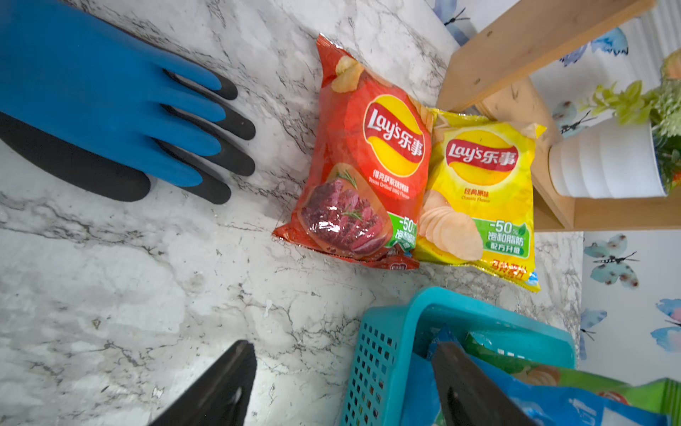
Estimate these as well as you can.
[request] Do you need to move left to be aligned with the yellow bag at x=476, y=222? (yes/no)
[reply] No
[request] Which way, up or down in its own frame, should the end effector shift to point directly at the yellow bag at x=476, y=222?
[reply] down
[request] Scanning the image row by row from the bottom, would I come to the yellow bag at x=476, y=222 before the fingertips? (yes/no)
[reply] No
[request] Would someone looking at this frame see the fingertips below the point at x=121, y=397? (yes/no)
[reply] No
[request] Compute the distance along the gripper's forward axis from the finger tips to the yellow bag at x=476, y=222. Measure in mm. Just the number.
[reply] 172
